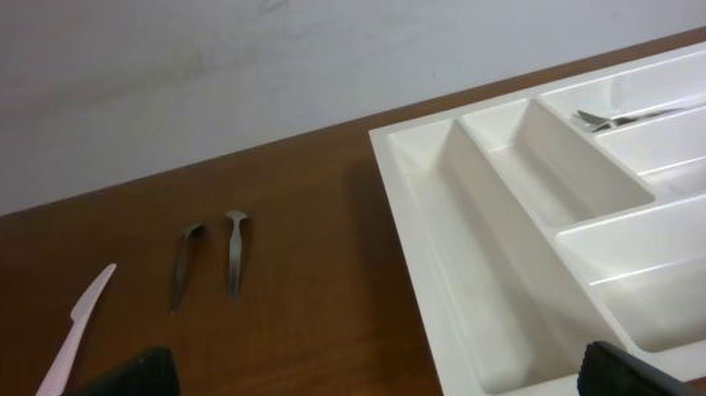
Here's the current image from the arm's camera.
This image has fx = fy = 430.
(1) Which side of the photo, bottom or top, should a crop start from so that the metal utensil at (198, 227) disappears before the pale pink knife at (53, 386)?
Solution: Top
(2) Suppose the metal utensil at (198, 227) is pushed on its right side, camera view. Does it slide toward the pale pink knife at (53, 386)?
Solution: Yes
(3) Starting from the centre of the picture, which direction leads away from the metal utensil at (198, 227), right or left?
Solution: Right
